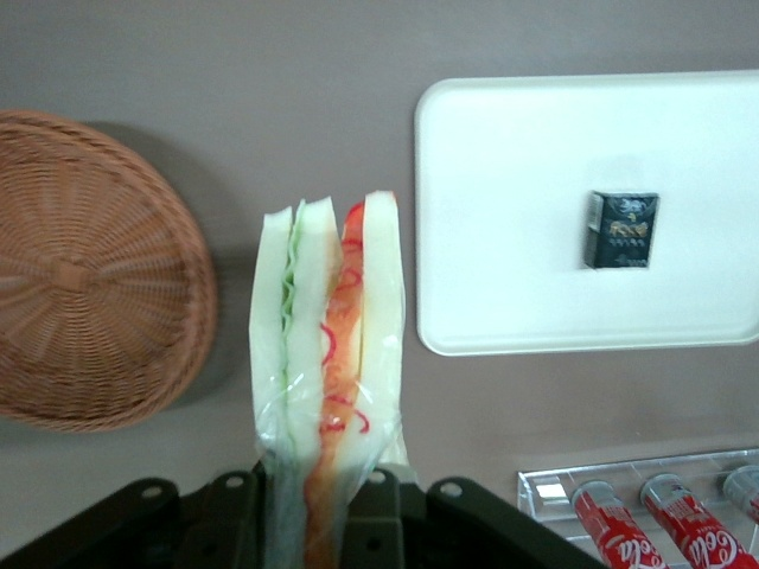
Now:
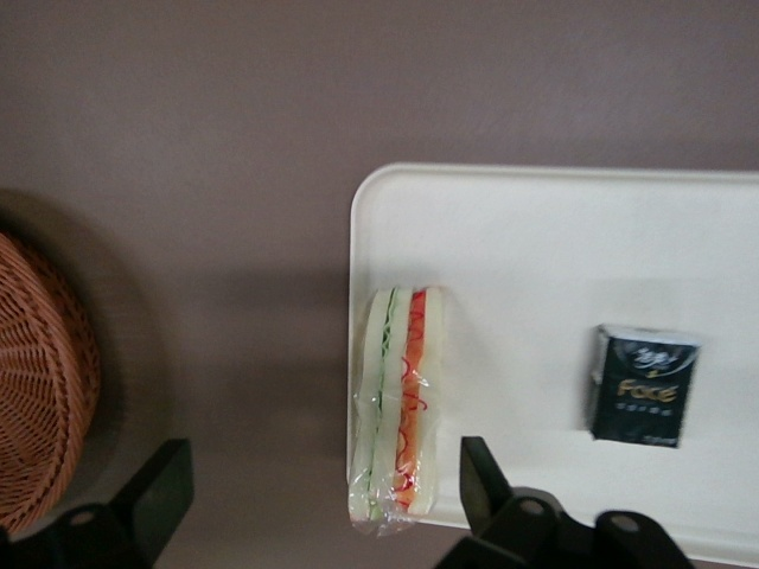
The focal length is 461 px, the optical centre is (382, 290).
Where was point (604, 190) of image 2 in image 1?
[593, 91]
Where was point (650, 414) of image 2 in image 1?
[630, 244]
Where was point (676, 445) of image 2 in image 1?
[647, 264]
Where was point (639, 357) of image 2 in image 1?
[623, 204]
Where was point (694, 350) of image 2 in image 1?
[656, 197]
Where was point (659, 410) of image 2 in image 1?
[636, 240]
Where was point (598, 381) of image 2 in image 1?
[595, 228]
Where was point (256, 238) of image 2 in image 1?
[337, 147]
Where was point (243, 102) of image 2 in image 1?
[323, 35]
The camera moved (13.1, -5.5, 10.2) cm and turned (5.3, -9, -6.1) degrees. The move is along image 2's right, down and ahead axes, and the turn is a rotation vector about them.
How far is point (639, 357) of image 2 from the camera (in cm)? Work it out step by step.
Same point in image 1: (623, 204)
Lens distortion: small
With the camera's turn undone = (623, 204) rotated by (-5.3, 9, 6.1) degrees = (727, 273)
Disparity in x = 727 - 639 = 88 px
Pixels from centre = 727 - 382 = 345 px
Depth = (focal length * move right - pixels from centre * move ahead) / disparity = (461 * 13.1 - 345 * 10.2) / 88 = (6039.1 - 3519) / 88 = 2520.1 / 88 = 28.6 cm
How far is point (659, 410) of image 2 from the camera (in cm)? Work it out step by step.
Same point in image 1: (636, 240)
Lens distortion: small
With the camera's turn undone = (636, 240) rotated by (-5.3, 9, 6.1) degrees = (741, 314)
Disparity in y = 314 - 410 = -96 px
Pixels from centre = 314 - 290 = 24 px
Depth = (focal length * move down - pixels from centre * move ahead) / disparity = (461 * (-5.5) - 24 * 10.2) / (-96) = (-2535.5 - 244.8) / (-96) = -2780.3 / (-96) = 29.0 cm
